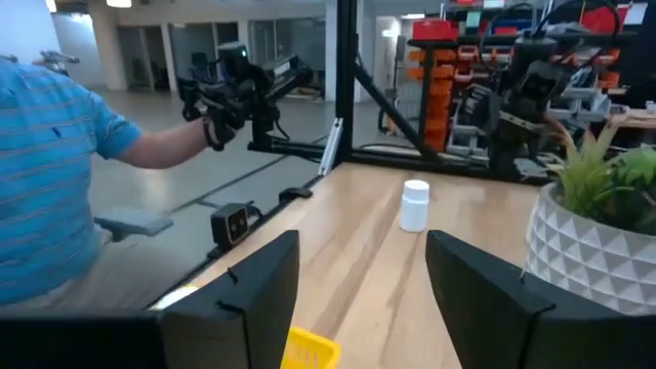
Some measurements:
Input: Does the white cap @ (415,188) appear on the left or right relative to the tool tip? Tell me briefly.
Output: Going by the photo, right.
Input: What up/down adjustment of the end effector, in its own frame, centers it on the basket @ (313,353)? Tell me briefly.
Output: Estimate: 13.8 cm down.
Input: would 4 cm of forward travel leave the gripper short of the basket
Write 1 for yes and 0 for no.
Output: 1
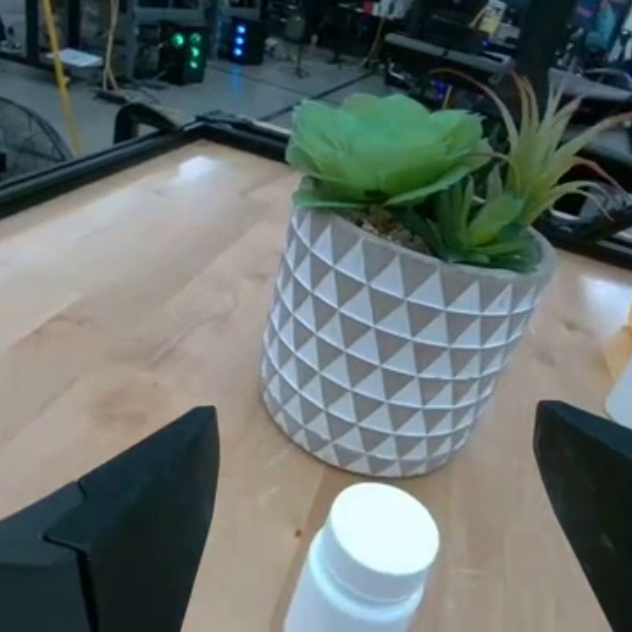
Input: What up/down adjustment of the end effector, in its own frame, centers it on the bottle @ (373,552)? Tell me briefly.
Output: Estimate: 7.0 cm down.
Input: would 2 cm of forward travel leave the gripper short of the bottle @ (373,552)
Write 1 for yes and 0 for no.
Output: 1
